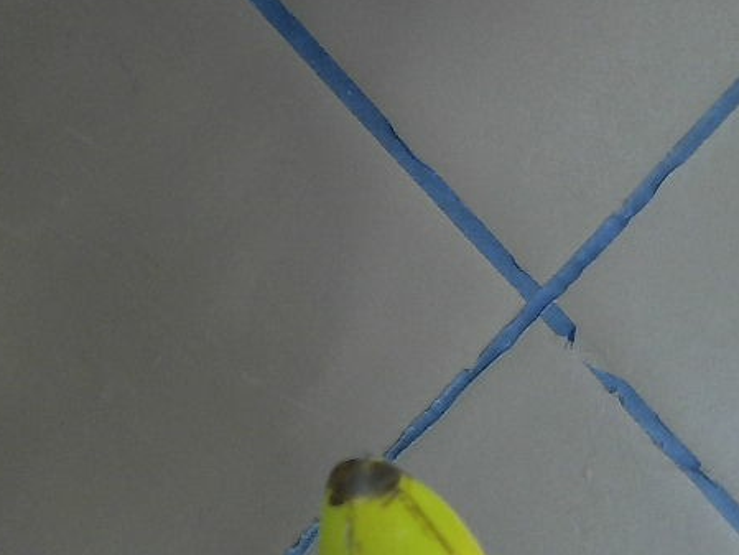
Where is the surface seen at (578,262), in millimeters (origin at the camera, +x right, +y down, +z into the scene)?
(101, -7, 373)

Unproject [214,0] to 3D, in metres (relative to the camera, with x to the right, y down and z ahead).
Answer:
(-0.066, -0.119, 0.322)

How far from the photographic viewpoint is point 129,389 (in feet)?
1.10

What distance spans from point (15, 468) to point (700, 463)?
12.97 inches

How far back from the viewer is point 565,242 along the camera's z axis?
0.37 m

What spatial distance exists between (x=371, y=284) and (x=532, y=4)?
5.90 inches

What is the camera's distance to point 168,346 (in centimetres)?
33.5

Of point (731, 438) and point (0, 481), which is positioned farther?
point (731, 438)

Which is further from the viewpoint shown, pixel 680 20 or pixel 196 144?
pixel 680 20

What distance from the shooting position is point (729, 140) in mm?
383

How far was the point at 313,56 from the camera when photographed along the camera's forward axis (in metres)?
0.33

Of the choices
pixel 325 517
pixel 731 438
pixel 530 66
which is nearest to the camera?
pixel 325 517

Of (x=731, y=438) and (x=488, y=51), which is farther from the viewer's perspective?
(x=731, y=438)

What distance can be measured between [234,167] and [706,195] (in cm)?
23.2

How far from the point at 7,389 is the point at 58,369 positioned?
22 millimetres

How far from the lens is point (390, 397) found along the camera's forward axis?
1.182ft

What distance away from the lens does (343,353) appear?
353mm

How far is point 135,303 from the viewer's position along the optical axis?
330mm

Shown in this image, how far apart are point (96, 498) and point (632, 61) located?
0.32 m

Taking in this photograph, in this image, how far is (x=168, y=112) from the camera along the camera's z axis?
323 millimetres

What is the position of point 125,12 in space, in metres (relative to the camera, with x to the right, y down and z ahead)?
(-0.102, -0.111, 0.315)

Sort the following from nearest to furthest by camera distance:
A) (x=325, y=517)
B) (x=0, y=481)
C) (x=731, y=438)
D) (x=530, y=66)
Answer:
(x=325, y=517) → (x=0, y=481) → (x=530, y=66) → (x=731, y=438)

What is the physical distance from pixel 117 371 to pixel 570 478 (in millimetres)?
223
